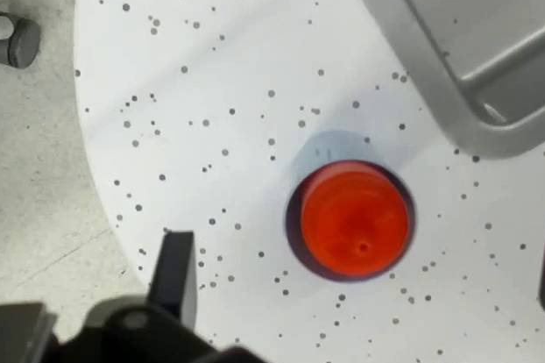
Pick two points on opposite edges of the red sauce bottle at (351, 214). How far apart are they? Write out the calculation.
Real size ≈ 3.9 cm
Edges: (351, 160), (351, 281)
Size in pixels = 281 − 160 = 121 px
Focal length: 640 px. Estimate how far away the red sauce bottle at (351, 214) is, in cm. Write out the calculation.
Distance = focal length × real size ÷ size in pixels = 640 × 3.9 ÷ 121 = 20.6 cm
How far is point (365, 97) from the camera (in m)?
0.276
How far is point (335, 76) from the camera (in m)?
0.275
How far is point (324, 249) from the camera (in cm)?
20.3
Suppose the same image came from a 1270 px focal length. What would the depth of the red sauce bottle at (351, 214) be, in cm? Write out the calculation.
Distance = focal length × real size ÷ size in pixels = 1270 × 3.9 ÷ 121 = 40.9 cm
